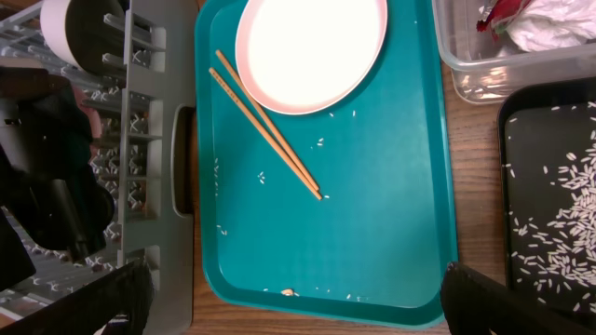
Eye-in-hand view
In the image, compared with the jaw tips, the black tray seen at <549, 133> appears higher.
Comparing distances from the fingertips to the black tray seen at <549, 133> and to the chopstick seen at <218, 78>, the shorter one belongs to the black tray.
